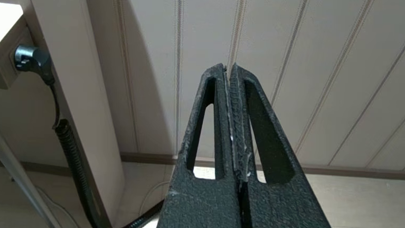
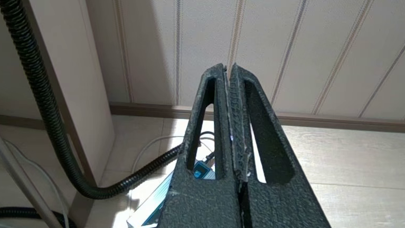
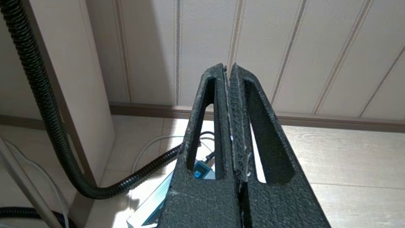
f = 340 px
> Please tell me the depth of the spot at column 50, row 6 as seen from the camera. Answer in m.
0.459m
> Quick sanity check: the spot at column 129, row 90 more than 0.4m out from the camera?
yes
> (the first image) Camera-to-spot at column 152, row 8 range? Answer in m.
0.659m
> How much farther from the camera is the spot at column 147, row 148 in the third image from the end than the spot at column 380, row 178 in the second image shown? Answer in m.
0.271m
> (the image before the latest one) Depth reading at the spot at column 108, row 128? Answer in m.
0.840m
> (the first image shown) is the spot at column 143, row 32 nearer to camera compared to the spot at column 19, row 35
no
